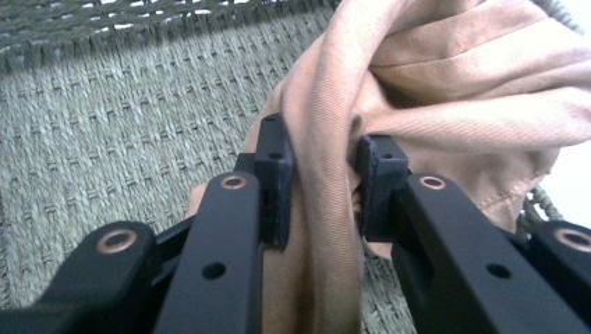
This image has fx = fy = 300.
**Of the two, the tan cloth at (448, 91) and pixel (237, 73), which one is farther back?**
pixel (237, 73)

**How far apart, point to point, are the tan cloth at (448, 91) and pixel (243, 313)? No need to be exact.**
approximately 4 inches

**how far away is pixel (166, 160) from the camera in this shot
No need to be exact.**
approximately 7 inches

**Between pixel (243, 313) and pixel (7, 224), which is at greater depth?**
pixel (7, 224)

